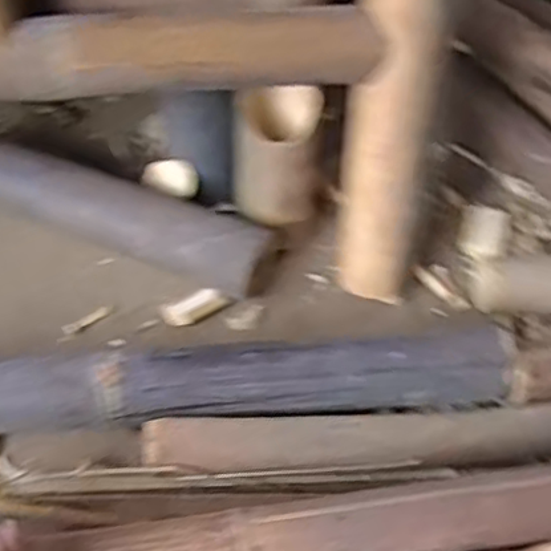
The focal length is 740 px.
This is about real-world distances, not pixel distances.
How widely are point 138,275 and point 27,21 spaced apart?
0.819 feet

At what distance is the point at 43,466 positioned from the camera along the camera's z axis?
23.47 inches

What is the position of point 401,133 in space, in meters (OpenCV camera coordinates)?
(0.103, -0.115, 0.637)

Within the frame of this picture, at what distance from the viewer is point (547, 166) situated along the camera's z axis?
2.766 ft

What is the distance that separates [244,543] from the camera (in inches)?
18.79

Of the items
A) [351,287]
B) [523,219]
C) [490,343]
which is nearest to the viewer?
[490,343]

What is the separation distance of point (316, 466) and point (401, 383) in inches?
3.88

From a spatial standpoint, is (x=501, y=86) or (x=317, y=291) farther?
(x=501, y=86)

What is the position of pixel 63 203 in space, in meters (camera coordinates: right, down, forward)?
(-0.212, -0.070, 0.735)

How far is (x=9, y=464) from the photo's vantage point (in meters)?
0.602

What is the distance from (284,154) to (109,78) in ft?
0.642

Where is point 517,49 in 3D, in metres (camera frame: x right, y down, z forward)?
(0.258, -0.239, 0.855)

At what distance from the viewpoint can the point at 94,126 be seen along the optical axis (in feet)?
2.816

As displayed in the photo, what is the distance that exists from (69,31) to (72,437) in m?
0.327

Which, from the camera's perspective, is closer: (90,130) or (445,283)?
(445,283)

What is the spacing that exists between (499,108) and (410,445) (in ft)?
1.478

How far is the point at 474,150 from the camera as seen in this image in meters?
0.879

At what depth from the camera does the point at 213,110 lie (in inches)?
29.62

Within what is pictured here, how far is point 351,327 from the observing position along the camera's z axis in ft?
2.409

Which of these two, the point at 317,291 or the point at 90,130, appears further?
the point at 90,130

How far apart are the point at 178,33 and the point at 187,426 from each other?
0.306 meters

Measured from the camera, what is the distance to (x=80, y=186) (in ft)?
2.404

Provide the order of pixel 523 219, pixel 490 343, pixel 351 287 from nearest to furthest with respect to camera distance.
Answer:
1. pixel 490 343
2. pixel 351 287
3. pixel 523 219
